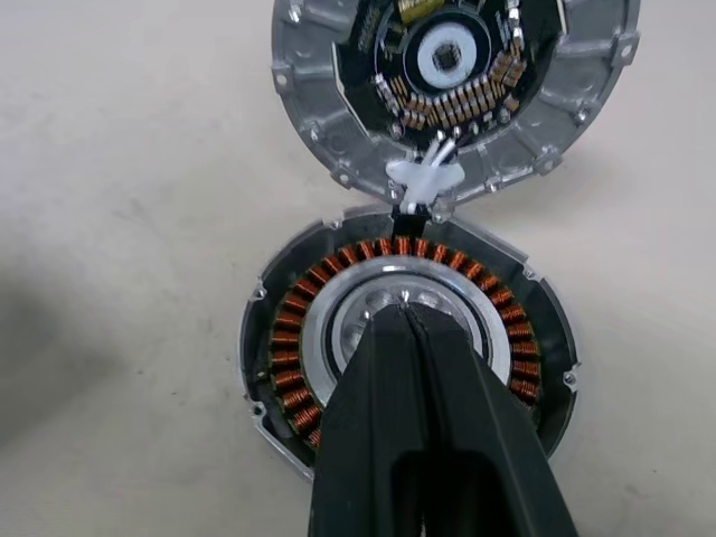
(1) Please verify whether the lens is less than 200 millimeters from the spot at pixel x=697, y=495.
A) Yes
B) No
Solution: A)
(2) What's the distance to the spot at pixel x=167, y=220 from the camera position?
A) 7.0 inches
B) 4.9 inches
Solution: A)
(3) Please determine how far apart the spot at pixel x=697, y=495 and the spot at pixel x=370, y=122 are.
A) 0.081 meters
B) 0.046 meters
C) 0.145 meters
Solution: C)
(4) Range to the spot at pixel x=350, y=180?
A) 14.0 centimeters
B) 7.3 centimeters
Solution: A)
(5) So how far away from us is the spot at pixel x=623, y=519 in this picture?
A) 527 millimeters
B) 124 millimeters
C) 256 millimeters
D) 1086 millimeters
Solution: B)
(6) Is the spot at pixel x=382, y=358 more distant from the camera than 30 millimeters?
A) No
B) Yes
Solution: B)
